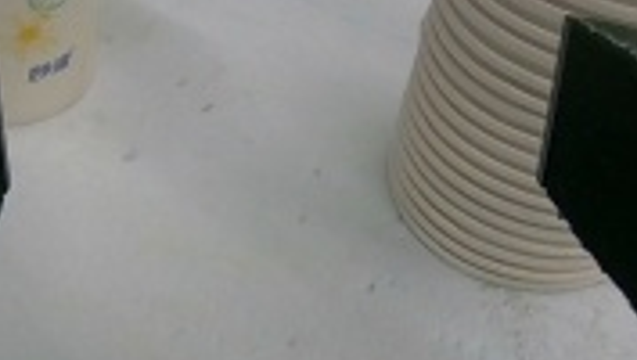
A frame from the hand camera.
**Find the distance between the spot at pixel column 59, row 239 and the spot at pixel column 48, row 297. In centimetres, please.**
About 1.8 centimetres

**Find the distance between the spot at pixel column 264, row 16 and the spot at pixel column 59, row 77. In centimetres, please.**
About 9.1 centimetres

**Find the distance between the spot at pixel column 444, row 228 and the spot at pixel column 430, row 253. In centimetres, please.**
About 1.0 centimetres

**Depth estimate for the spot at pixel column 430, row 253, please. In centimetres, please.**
About 22.1 centimetres

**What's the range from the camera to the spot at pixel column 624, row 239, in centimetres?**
About 9.7 centimetres

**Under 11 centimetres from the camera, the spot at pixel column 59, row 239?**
No

